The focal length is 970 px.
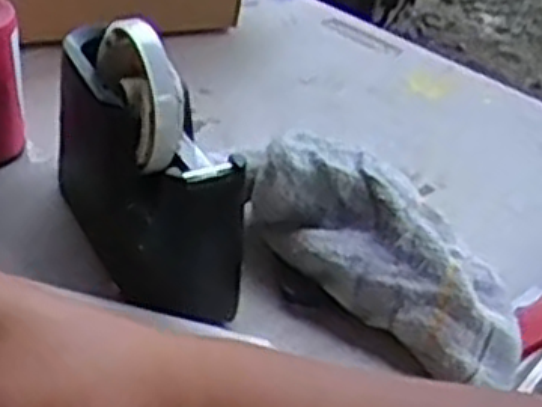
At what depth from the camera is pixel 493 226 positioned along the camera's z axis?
68.6 cm

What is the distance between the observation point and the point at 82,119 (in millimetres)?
578

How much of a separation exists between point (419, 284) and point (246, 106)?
0.848 feet

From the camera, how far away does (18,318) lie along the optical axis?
0.27 metres

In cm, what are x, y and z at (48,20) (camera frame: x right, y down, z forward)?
(-17.5, -14.5, 76.1)

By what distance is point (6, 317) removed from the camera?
0.27 metres

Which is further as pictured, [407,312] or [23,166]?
[23,166]

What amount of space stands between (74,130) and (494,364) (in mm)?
277

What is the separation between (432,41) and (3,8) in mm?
2182

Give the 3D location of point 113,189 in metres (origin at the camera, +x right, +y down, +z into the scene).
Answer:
(-0.091, -0.009, 0.557)

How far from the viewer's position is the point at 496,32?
9.059 feet

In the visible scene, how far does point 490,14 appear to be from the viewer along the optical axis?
9.296 ft

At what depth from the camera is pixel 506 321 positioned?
1.799 feet

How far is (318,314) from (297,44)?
1.085 ft

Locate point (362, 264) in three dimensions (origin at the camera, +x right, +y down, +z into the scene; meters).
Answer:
(0.049, 0.034, 0.553)

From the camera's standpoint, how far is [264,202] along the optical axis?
1.954 ft

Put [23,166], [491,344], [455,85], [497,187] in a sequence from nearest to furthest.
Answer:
[491,344]
[23,166]
[497,187]
[455,85]

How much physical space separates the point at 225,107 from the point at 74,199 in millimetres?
179

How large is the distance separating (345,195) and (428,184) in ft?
0.40

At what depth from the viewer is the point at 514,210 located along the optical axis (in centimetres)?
70.3

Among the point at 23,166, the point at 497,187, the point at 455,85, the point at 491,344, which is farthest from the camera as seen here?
the point at 455,85

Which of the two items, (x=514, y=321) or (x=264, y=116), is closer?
(x=514, y=321)
